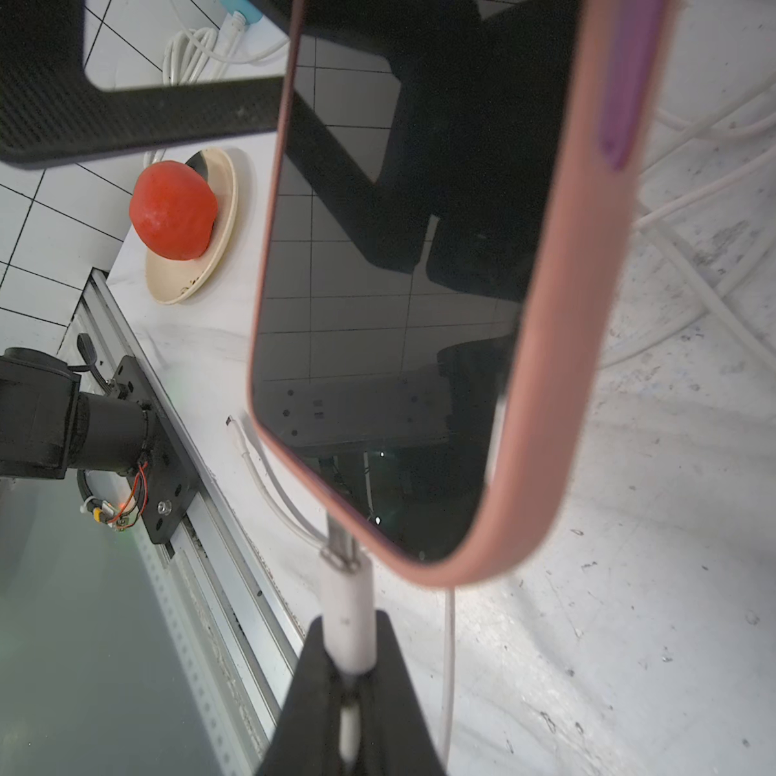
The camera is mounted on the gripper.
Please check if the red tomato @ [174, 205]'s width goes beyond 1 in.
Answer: yes
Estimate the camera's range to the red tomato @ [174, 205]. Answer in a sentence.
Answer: In camera coordinates, the red tomato @ [174, 205] has a depth of 15 in.
